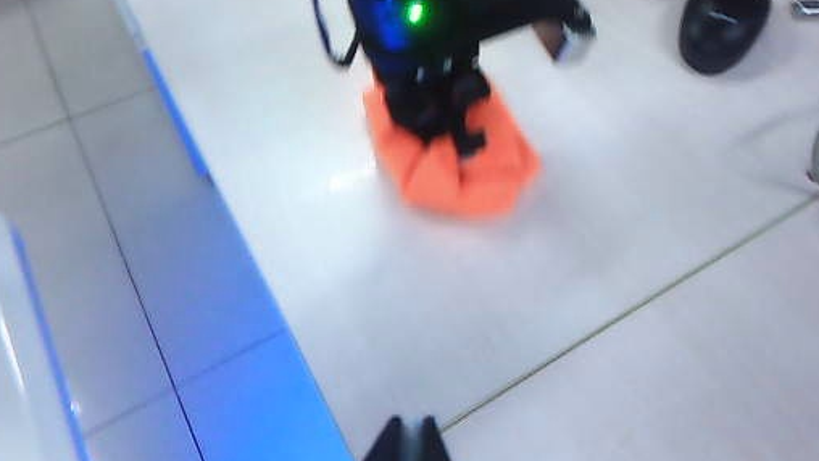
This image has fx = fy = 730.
Measured from the fingertips, the orange rag at (481, 184) is 34.4 cm away.
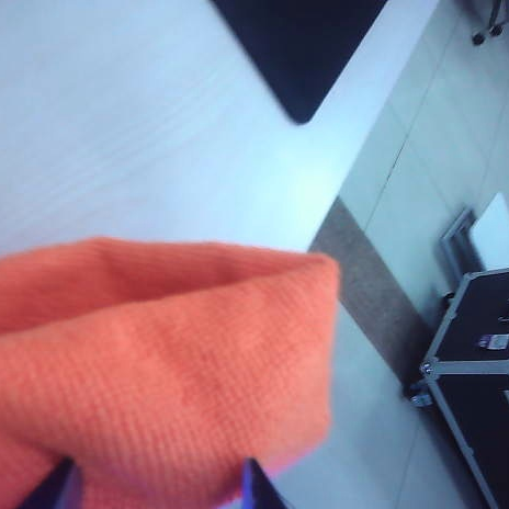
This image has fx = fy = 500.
Measured from the fingertips, the cloth at (157, 364) is 2.0 cm away.
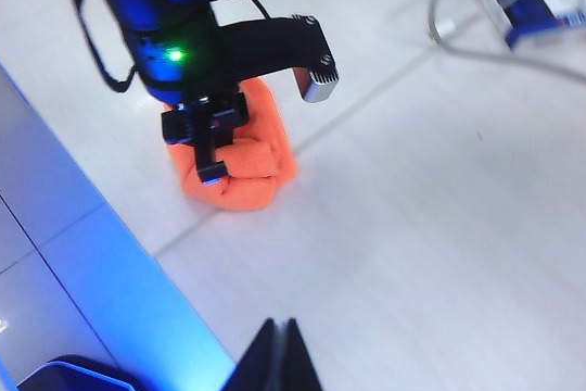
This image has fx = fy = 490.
Measured from the fingertips, the orange rag at (259, 161) is 28.6 cm away.
